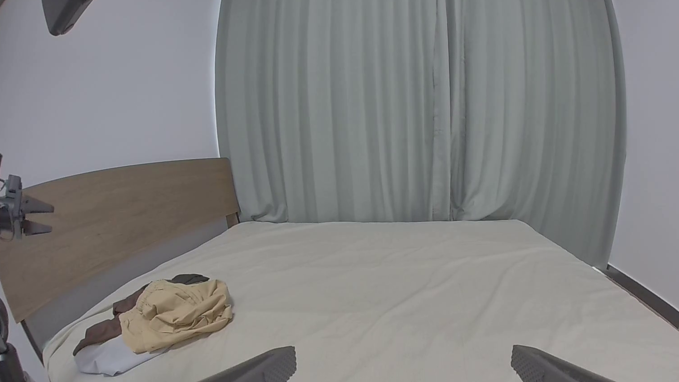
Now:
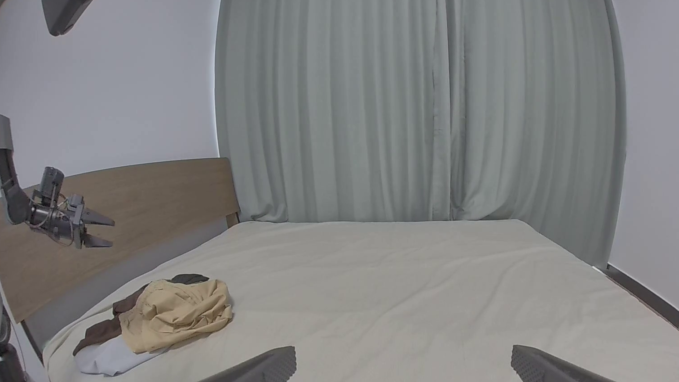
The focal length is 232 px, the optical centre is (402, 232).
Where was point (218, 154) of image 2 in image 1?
[218, 154]
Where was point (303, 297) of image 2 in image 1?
[303, 297]
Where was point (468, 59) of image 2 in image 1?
[468, 59]
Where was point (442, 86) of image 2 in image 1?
[442, 86]
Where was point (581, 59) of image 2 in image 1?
[581, 60]
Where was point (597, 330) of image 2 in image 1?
[597, 330]
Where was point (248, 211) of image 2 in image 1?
[248, 212]
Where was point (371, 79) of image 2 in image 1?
[371, 80]
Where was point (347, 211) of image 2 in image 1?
[347, 212]
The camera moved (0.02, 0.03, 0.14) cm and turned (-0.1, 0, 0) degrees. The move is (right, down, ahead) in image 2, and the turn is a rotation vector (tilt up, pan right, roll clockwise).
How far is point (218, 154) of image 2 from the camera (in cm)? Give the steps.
In image 1: (218, 154)
Lens distortion: too large to triangulate
Depth ≈ 132.5 cm
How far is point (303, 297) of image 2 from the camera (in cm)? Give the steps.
In image 1: (303, 297)
Lens distortion: too large to triangulate
Depth ≈ 63.9 cm
